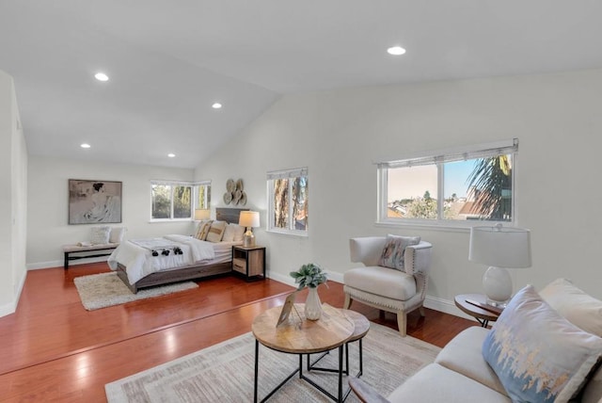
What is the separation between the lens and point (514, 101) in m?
2.78

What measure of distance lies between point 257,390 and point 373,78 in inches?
124

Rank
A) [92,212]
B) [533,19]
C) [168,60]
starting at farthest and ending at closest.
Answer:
[92,212], [168,60], [533,19]

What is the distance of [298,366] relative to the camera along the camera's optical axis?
2219mm

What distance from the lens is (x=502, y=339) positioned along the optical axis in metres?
1.34

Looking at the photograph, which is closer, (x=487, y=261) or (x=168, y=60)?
(x=487, y=261)

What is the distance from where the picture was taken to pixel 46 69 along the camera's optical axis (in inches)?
132

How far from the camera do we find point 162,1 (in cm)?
217

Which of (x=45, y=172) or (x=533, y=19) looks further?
(x=45, y=172)

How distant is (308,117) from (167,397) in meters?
3.79

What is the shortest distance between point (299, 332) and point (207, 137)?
4.86 meters

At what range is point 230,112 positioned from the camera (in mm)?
4984

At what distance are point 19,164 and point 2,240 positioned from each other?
4.42 ft

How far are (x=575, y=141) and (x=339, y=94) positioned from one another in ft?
8.61

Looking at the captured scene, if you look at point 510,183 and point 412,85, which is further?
point 412,85

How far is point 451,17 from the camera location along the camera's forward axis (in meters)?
1.90

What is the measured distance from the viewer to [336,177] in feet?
13.9

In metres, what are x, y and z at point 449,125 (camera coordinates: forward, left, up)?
(3.19, -1.60, 0.82)

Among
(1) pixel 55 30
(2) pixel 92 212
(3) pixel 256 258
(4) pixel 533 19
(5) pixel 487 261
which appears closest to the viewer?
(4) pixel 533 19

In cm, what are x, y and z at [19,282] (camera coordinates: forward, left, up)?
(420, 400, -114)

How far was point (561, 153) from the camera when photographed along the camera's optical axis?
2.56 m

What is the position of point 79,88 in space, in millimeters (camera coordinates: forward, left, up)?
(3799, 2842, 1442)

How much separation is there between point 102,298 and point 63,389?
223 centimetres
